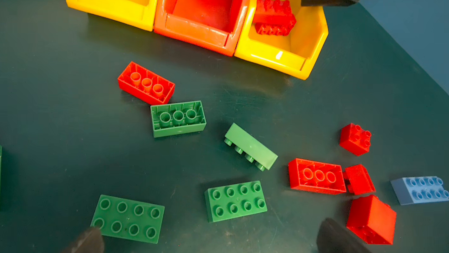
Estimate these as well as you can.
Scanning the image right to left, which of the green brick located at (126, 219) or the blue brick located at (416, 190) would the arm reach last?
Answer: The green brick
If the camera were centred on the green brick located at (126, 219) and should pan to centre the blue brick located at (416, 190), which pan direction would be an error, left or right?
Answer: Left
